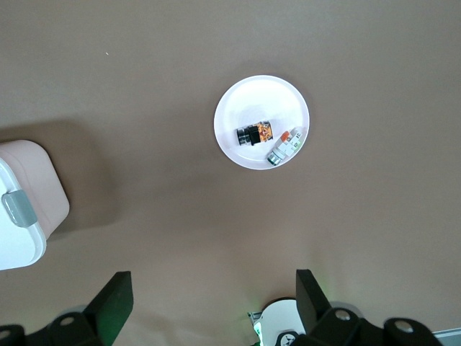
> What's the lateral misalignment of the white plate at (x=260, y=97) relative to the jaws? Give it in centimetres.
6.9 cm to the right
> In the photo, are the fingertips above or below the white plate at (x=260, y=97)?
below
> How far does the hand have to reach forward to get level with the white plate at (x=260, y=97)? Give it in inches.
around 15.5 in
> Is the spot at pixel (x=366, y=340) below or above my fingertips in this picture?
below
